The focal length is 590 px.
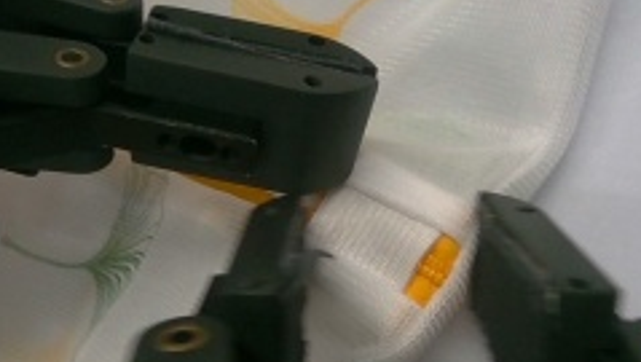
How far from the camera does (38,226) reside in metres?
0.18

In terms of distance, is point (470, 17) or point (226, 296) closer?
point (226, 296)

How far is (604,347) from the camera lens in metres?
0.07

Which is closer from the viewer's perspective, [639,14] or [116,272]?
[639,14]

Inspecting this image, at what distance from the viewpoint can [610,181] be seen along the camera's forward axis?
0.11 meters

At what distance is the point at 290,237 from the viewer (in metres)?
0.09

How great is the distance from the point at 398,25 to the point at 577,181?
5.3 cm

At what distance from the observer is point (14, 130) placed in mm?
95

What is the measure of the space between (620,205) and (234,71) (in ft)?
0.25

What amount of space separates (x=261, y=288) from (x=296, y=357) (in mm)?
11

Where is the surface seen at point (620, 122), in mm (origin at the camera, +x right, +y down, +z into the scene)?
(56, -11, 108)

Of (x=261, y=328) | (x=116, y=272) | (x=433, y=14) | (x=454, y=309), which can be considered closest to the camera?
(x=261, y=328)

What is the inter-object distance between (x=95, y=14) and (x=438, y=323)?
0.08 m

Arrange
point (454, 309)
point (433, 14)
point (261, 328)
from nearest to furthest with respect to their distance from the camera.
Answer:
point (261, 328) < point (454, 309) < point (433, 14)

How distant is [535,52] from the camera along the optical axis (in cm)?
11.0

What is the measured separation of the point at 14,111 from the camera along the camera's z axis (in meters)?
0.10

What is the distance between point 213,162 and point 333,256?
26 mm

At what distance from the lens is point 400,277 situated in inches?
3.77

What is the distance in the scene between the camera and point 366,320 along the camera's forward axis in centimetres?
9.6

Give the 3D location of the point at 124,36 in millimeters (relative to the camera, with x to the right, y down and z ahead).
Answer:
(-34, -25, 105)

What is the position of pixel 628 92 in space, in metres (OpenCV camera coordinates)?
(0.057, -0.016, 0.106)

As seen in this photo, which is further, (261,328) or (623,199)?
(623,199)
